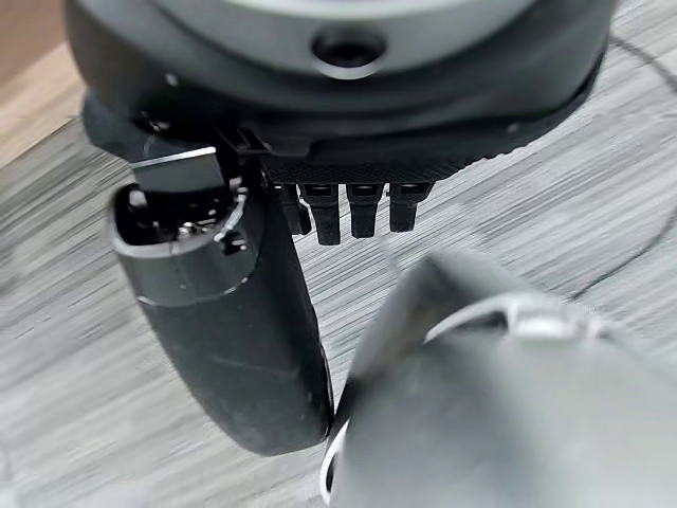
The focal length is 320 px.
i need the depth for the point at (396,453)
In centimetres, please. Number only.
7.6
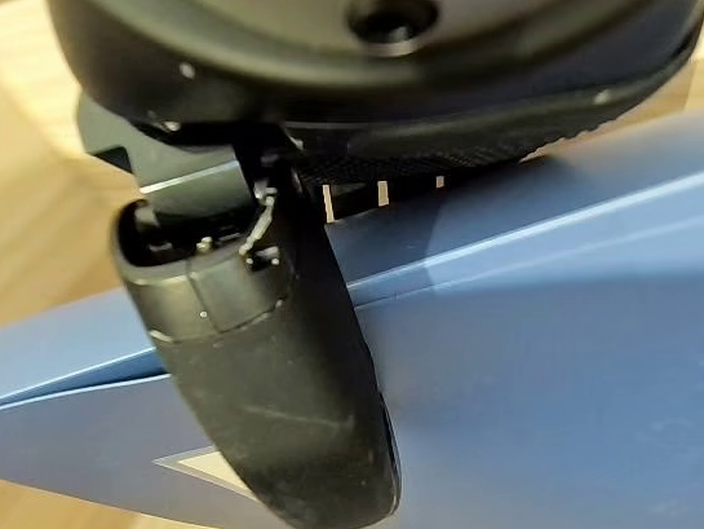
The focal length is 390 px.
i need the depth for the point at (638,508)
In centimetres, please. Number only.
11.5
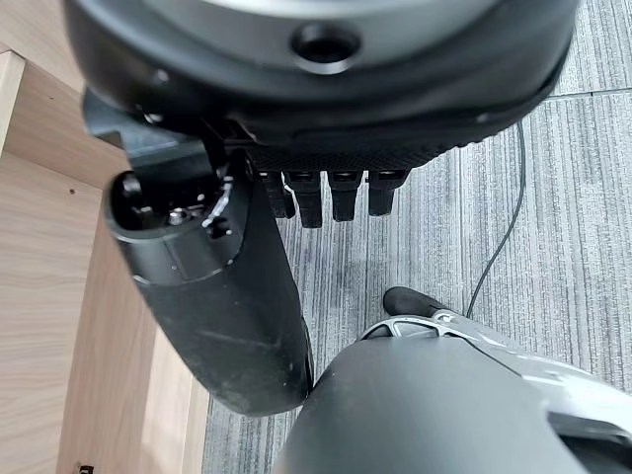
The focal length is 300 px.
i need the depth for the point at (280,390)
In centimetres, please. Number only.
9.1
